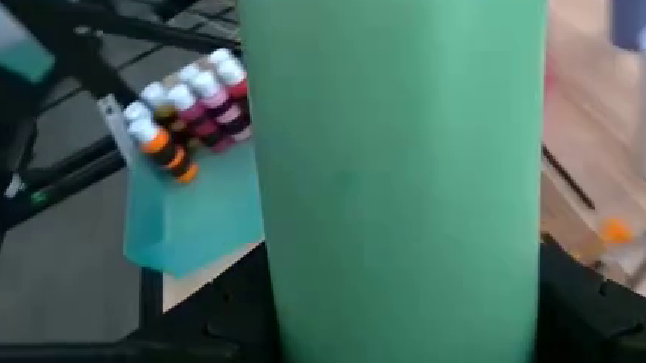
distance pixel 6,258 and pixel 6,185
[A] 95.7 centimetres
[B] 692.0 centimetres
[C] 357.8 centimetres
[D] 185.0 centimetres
D
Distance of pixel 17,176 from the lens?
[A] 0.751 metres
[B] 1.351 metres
A
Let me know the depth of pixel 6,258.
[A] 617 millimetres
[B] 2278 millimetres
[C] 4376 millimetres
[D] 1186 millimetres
B
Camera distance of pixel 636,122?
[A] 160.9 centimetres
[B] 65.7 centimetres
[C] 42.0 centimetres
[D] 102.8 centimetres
C
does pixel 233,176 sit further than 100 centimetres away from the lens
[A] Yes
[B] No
B
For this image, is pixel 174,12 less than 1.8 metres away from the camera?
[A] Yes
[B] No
A
